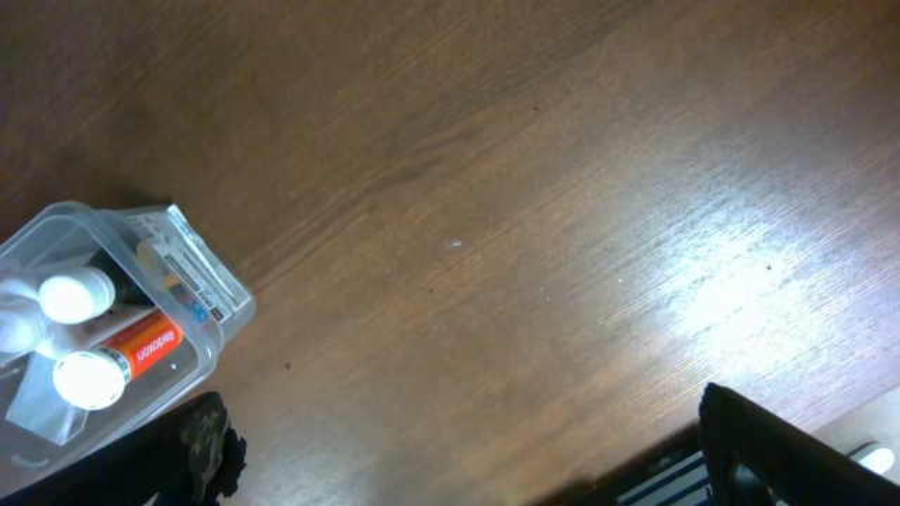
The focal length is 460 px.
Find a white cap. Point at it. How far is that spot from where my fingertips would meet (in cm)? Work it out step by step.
Where the fingertips would meet: pixel (444, 418), depth ~ 9.5 cm
White cap: pixel (76, 294), depth ~ 25.2 cm
Ahead = object depth - fingertip depth = 25.2 - 9.5 = 15.7 cm
Right of the fingertips ~ -20.6 cm
Down from the fingertips ~ -1.1 cm
Total distance = sqrt(ahead**2 + right**2 + down**2) = sqrt(15.7**2 + (-20.6)**2 + (-1.1)**2) = 25.9 cm
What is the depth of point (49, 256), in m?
0.277
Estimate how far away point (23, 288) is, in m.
0.268
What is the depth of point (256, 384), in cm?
39.3
